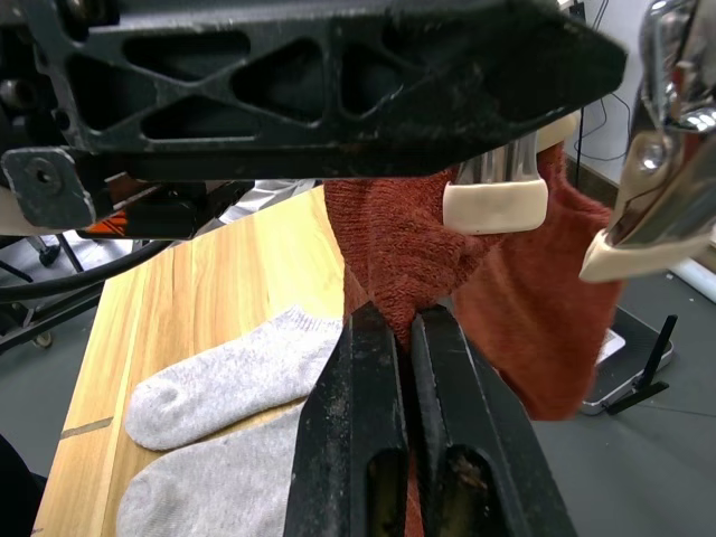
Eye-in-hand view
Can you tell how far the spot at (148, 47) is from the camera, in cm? Estimated at 6 cm.
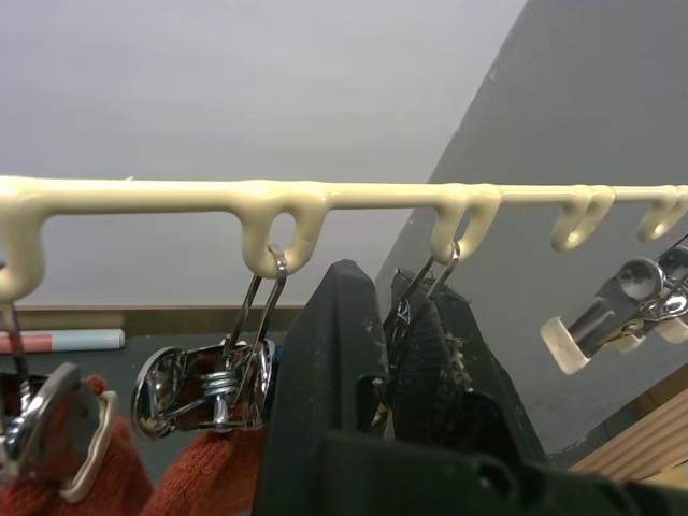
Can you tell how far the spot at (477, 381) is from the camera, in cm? Estimated at 7 cm.
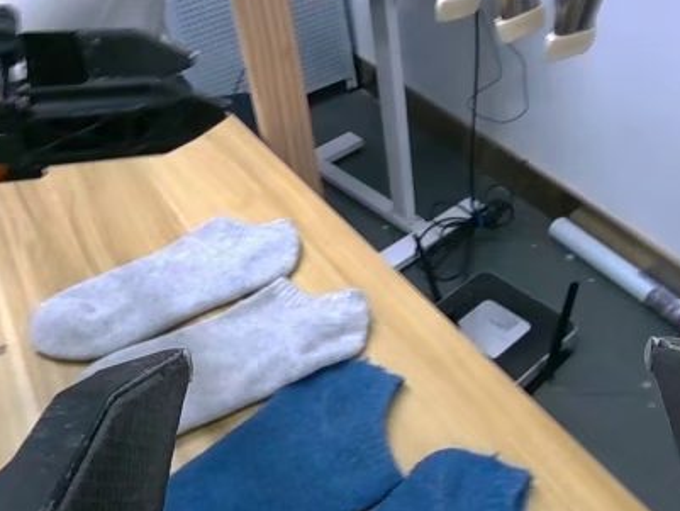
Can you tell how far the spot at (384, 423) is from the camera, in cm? Estimated at 36 cm.
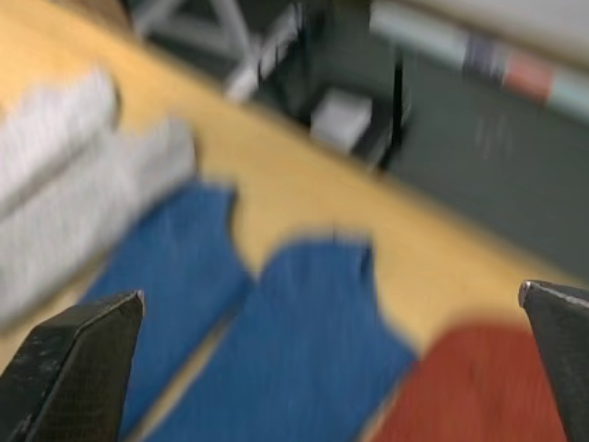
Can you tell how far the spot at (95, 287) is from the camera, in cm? Estimated at 32 cm.
